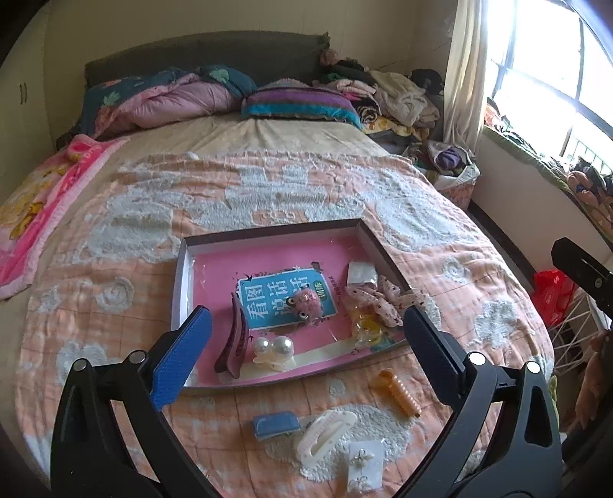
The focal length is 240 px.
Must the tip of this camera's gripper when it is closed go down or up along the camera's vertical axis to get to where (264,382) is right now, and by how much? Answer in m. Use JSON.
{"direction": "down", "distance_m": 0.098}

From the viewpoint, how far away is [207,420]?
18.0cm

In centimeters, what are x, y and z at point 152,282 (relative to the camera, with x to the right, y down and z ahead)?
(-22.8, 5.8, 29.4)

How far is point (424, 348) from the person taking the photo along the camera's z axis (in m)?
0.08

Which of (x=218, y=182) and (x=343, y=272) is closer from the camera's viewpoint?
(x=343, y=272)

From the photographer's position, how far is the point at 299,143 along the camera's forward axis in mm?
795

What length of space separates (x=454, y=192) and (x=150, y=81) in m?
1.90

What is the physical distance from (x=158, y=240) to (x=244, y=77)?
1.13 m

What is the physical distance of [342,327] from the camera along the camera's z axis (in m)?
0.29

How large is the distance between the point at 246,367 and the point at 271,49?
2.07m

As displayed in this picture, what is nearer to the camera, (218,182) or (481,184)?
(218,182)

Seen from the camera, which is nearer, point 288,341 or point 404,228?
point 288,341

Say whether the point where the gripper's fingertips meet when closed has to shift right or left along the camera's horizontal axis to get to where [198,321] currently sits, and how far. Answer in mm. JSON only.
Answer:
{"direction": "left", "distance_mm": 48}

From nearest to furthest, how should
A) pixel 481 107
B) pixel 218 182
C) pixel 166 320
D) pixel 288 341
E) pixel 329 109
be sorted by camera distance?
1. pixel 288 341
2. pixel 166 320
3. pixel 218 182
4. pixel 329 109
5. pixel 481 107

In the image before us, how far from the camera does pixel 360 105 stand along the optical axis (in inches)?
54.35

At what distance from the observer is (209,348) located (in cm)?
24.6

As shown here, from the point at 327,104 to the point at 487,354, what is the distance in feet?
3.93

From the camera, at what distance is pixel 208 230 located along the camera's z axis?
396 millimetres

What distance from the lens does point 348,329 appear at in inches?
11.30

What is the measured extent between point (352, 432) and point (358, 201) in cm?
45.5

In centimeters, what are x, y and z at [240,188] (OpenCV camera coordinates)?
(-14.9, -12.6, 51.0)

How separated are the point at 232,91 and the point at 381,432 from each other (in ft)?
4.51

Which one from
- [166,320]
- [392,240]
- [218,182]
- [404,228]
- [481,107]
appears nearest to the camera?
[166,320]

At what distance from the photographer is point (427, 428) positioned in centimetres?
18.9

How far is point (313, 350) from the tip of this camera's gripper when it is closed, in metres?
0.16

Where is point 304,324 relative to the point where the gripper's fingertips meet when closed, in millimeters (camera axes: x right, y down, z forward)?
(-2, 66, 155)

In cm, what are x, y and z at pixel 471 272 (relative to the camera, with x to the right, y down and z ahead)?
(33.2, 5.8, 38.8)
